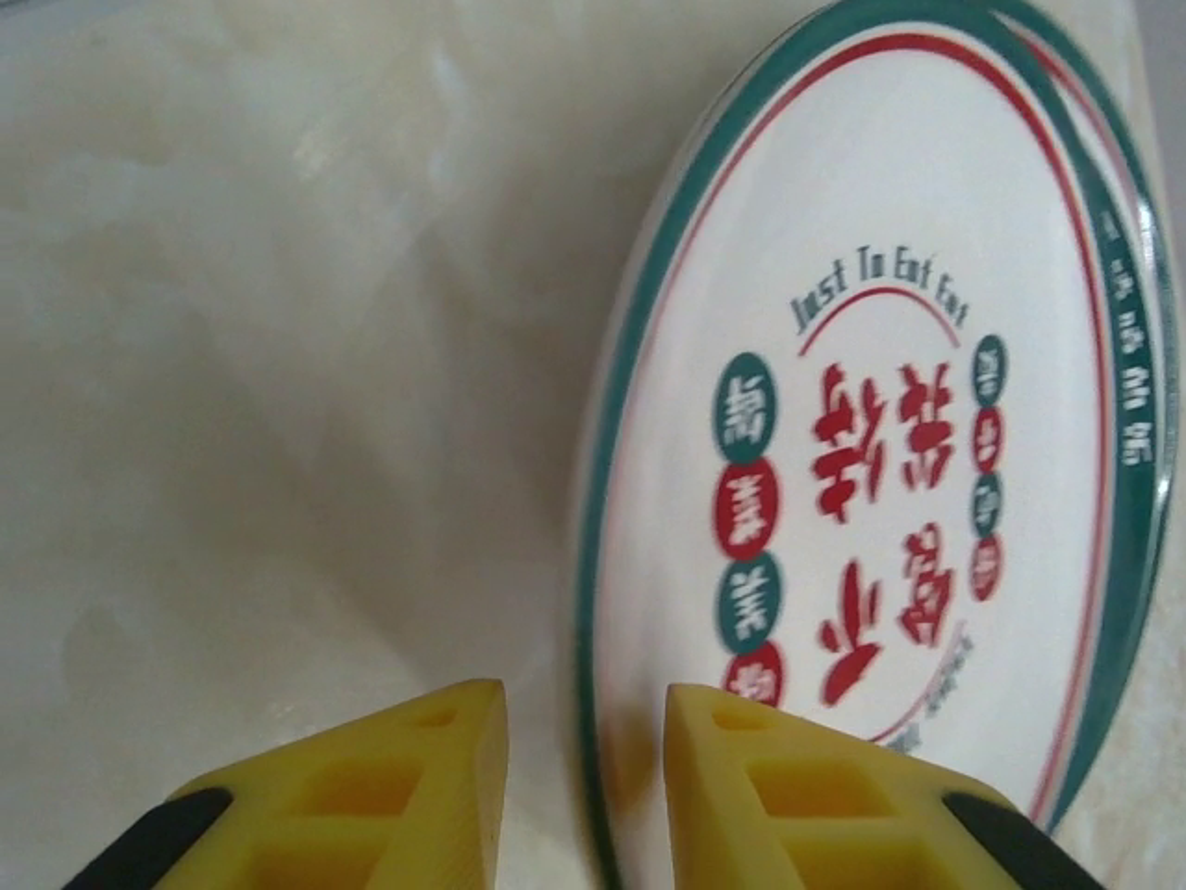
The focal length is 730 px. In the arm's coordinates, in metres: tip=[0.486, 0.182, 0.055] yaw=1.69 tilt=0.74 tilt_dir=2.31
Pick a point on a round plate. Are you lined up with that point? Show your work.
Round plate: pixel (875, 468)
Where the gripper would land, going straight down: (458, 644)
Offset right in the picture: about 0.081 m
Offset up in the picture: about 0.029 m
Picture right, in the arm's axes = (cos(yaw), sin(yaw)) = (cos(1.69), sin(1.69)) = (-0.119, 0.993)
Picture up, in the arm's axes = (-sin(yaw), cos(yaw)) = (-0.993, -0.119)
Move = offset right * picture right + offset up * picture up = 0.081 * (-0.119, 0.993) + 0.029 * (-0.993, -0.119) = (-0.038, 0.077) m
New position = tip + move = (0.486, 0.182) + (-0.038, 0.077) = (0.448, 0.259) m
Length of the move = sqrt((-0.038)^2 + 0.077^2) = 0.086 m
Lined up (within 0.02 m)? 0.086 >= 0.02, so no
